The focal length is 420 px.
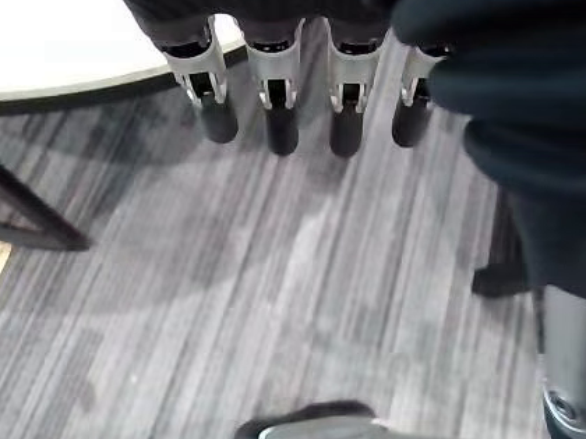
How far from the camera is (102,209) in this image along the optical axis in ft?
2.061

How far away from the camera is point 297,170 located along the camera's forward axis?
27.18 inches

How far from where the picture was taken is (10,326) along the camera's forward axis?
1.839 feet

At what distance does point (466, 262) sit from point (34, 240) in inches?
25.05

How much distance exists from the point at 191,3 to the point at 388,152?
0.663 meters

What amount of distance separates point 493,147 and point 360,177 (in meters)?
0.645

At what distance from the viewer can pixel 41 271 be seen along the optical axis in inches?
23.11

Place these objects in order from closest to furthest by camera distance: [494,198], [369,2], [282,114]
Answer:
[369,2] < [282,114] < [494,198]

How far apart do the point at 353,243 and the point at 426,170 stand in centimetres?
19.2

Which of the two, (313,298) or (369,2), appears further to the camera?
(313,298)

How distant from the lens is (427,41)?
2.42 inches

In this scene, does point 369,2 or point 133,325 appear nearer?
point 369,2

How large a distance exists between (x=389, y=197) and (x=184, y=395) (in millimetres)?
433

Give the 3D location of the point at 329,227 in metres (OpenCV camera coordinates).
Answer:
(0.059, 0.014, 0.667)

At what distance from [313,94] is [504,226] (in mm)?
402

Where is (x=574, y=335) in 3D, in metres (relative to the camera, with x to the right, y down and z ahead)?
(0.055, 0.023, 0.078)

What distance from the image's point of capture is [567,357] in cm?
8.4

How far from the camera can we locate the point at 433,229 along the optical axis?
0.690 meters

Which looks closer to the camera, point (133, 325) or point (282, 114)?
point (282, 114)

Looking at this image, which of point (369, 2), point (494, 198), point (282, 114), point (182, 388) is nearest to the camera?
point (369, 2)

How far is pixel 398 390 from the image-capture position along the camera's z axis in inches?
23.46

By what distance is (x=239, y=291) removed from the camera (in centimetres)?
61.4

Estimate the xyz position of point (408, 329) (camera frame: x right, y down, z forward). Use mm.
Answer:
(178, 170, 628)
